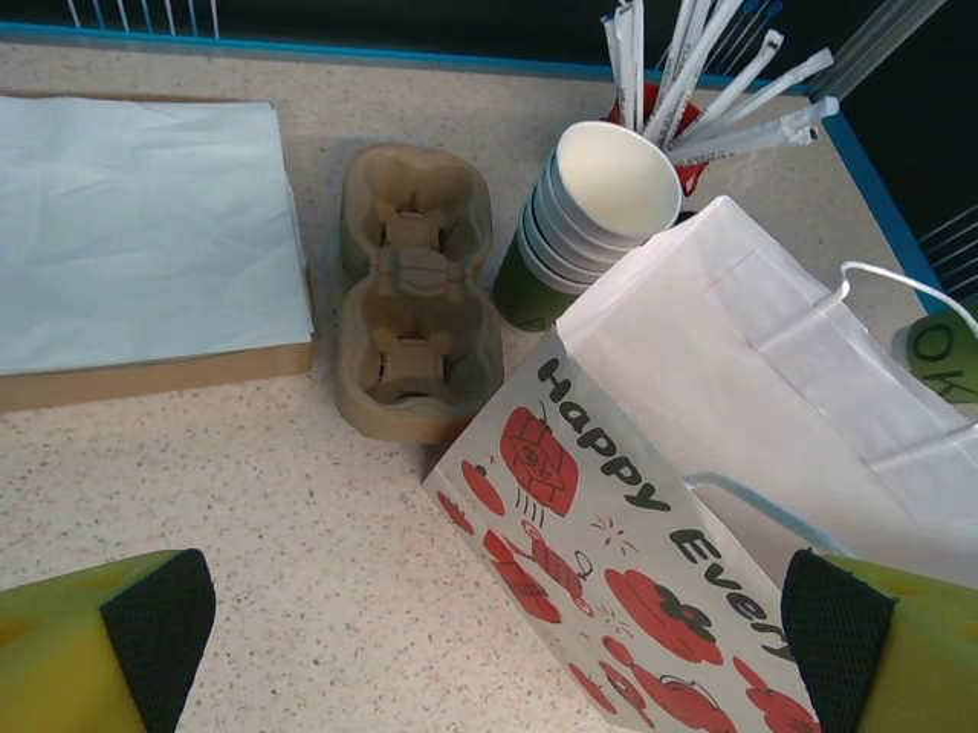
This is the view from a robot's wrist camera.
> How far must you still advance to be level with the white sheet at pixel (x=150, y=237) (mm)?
307 mm
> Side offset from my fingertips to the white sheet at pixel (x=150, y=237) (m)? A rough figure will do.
left by 0.23 m
